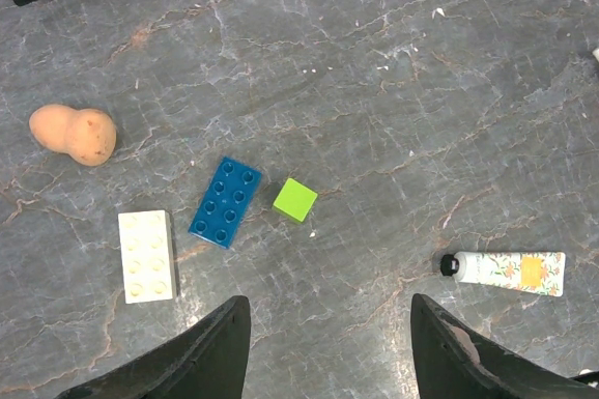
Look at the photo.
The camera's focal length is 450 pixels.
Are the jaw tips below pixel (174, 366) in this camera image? No.
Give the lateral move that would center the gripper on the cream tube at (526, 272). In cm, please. Right: 16 cm.
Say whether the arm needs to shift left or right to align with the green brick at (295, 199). Left.
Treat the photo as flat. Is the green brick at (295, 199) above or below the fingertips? Above.
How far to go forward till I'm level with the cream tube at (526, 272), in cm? Roughly 14 cm.
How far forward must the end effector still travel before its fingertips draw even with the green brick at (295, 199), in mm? Roughly 156 mm.
